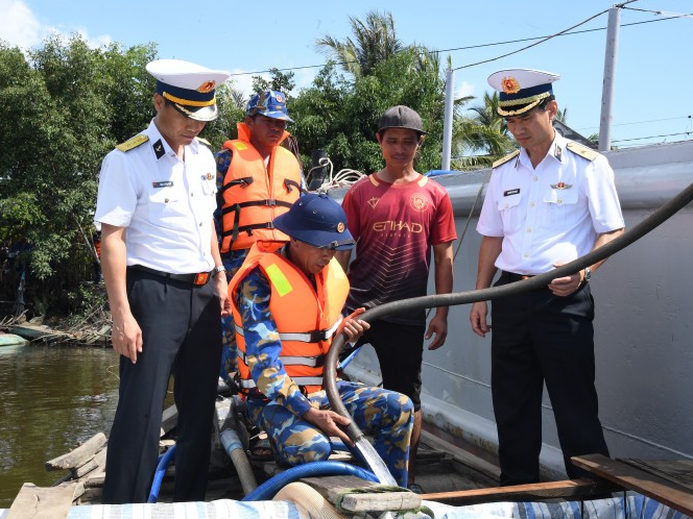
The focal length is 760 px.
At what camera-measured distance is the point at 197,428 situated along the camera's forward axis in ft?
9.86

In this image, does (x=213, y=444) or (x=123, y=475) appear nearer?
(x=123, y=475)

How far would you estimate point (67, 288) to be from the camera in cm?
2126

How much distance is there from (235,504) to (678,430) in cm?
212

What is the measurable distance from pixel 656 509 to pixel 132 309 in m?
1.91

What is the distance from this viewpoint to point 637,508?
96.9 inches

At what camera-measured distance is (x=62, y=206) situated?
729 inches

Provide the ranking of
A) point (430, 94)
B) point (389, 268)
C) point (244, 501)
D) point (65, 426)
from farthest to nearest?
1. point (430, 94)
2. point (65, 426)
3. point (389, 268)
4. point (244, 501)

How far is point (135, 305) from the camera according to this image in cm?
281

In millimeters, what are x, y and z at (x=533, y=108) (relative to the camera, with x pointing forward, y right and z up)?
(3012, 738, 594)

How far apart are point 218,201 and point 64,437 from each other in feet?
28.6

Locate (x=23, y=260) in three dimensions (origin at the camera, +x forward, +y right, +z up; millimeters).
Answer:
(19484, -8335, -13)

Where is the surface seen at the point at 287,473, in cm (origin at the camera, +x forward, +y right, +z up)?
(216, -17, -61)

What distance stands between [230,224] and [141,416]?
135 centimetres

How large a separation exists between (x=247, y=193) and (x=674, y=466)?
2.32m

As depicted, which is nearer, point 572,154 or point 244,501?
point 244,501

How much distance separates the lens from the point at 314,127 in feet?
62.7

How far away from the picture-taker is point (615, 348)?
11.3 ft

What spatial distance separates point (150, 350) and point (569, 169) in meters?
1.75

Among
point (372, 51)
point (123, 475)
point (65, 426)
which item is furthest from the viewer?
point (372, 51)

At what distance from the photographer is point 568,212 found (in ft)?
9.81

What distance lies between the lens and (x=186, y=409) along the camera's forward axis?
9.80 feet

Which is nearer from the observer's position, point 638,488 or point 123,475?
point 638,488
